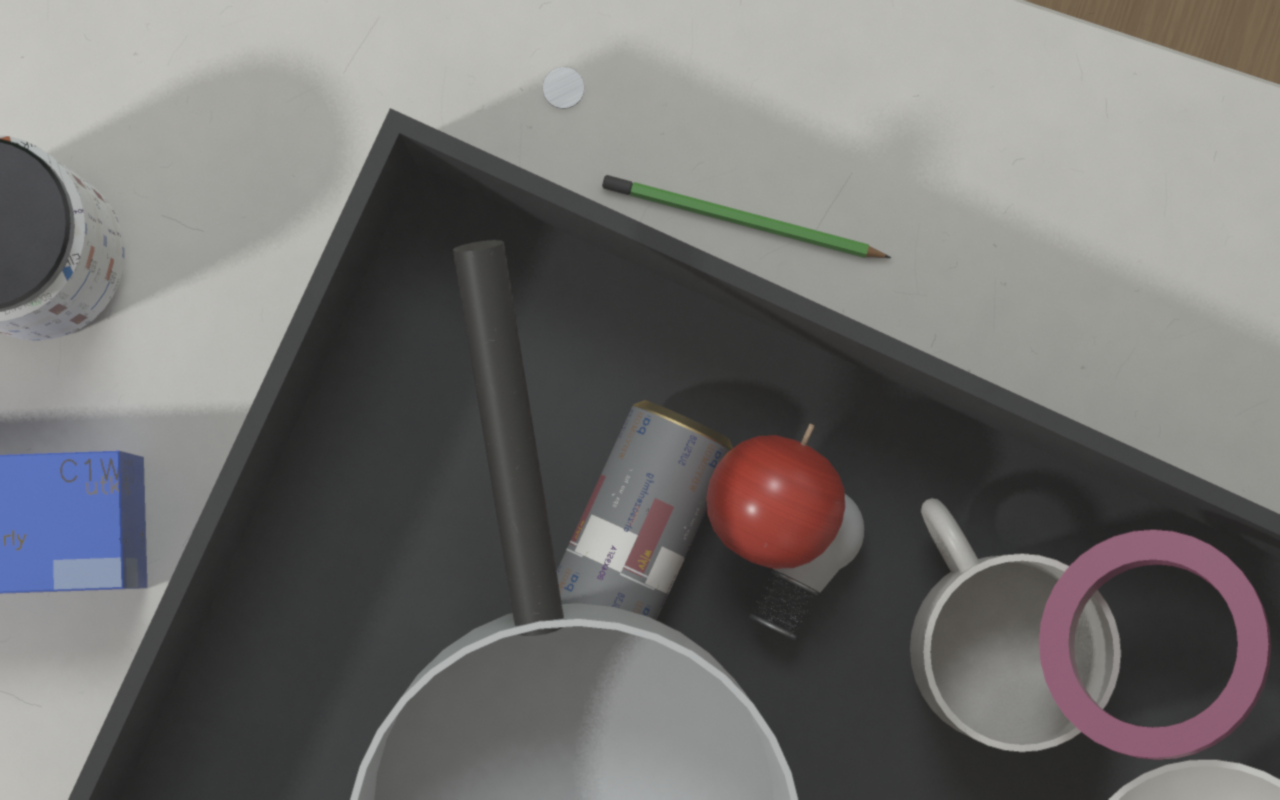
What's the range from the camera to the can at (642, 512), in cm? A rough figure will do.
Approximately 158 cm
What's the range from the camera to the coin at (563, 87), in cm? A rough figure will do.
Approximately 165 cm
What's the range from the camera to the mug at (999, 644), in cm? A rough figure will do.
Approximately 163 cm
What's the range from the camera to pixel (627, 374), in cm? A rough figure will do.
Approximately 164 cm
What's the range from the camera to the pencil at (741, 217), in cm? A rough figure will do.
Approximately 164 cm
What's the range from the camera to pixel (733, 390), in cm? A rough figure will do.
Approximately 164 cm
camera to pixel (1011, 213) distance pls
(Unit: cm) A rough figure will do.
Approximately 165 cm
